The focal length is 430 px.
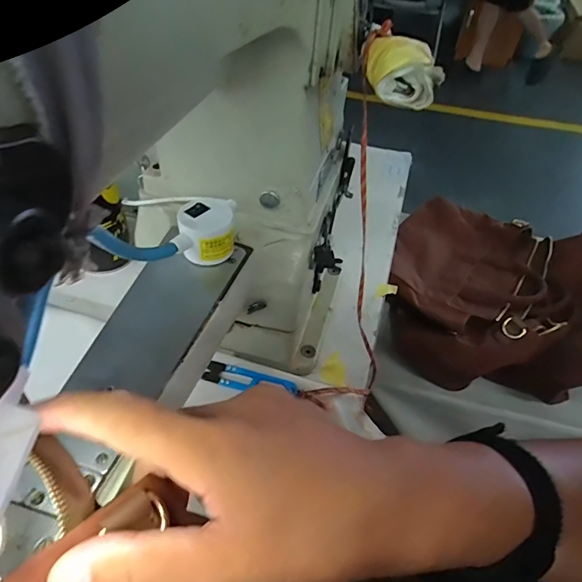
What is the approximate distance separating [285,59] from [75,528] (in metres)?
0.254

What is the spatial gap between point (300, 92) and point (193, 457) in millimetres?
210

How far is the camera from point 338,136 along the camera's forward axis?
1.254ft

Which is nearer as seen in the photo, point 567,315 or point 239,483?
point 239,483

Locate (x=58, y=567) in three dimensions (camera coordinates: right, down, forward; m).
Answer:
(-0.086, 0.103, 0.159)

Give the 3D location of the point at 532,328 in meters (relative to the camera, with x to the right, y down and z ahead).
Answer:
(0.336, 0.052, 0.598)

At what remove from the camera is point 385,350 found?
2.318 ft

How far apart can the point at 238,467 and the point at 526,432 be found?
2.009ft

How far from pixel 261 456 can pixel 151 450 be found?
0.042m

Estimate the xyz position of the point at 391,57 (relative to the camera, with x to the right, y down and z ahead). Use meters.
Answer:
(0.055, -0.127, 0.234)

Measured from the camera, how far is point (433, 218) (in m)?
0.771

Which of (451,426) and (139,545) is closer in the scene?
(139,545)

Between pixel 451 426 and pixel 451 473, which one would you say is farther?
pixel 451 426

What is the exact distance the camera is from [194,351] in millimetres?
257

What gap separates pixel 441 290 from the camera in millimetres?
686

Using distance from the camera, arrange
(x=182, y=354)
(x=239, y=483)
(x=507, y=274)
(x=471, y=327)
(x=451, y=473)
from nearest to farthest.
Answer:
(x=239, y=483) < (x=451, y=473) < (x=182, y=354) < (x=471, y=327) < (x=507, y=274)

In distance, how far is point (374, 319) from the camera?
18.96 inches

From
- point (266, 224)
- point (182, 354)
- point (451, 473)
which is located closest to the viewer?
point (451, 473)

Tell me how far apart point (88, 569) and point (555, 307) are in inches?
27.00

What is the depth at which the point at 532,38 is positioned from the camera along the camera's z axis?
2.302 meters

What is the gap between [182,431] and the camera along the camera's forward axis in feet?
0.536

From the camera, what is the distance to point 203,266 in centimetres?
29.3

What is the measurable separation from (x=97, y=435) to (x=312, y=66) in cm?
21.7
